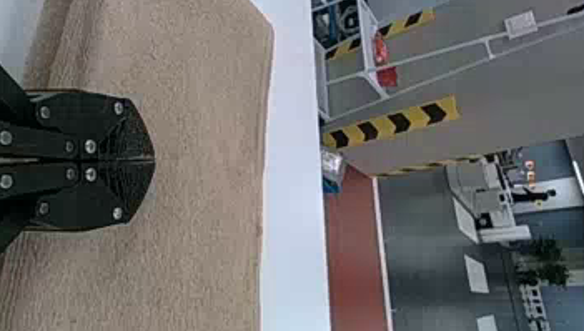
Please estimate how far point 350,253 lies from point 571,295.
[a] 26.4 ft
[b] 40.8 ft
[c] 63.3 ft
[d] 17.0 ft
b
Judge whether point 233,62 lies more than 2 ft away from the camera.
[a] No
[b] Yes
a
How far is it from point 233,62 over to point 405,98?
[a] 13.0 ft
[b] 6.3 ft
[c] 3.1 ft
b
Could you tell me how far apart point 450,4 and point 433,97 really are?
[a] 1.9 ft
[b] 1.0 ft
a
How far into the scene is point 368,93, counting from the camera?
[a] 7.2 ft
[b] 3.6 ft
a
